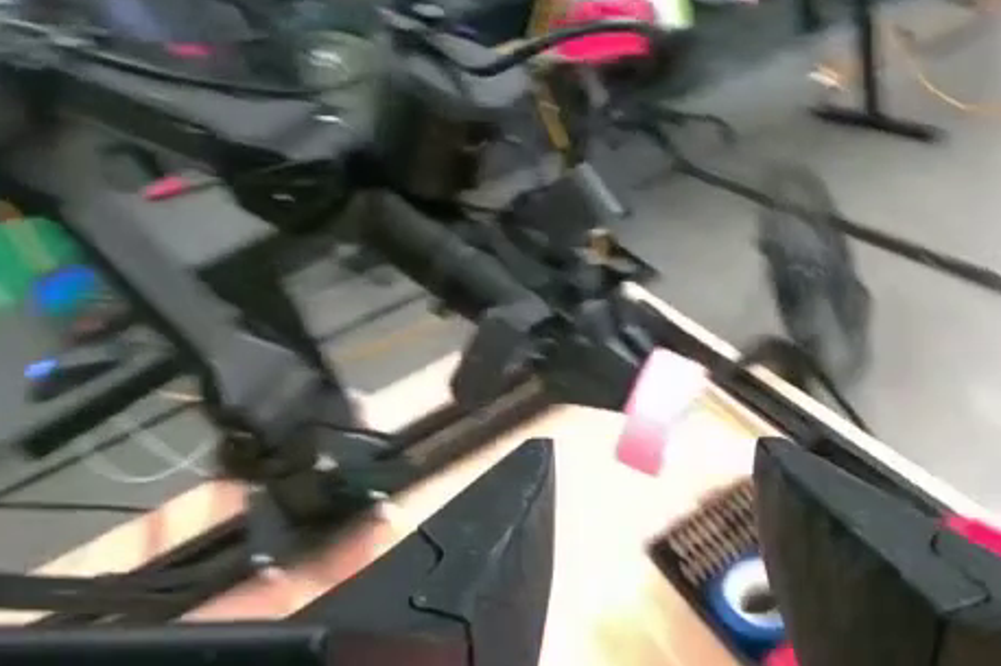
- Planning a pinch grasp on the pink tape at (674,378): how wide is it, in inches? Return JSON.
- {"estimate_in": 1.2}
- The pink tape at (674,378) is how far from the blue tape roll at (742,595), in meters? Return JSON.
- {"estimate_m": 0.160}
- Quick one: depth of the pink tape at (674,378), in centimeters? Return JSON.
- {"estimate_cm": 39.0}
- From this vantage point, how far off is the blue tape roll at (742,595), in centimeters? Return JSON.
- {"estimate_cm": 44.9}
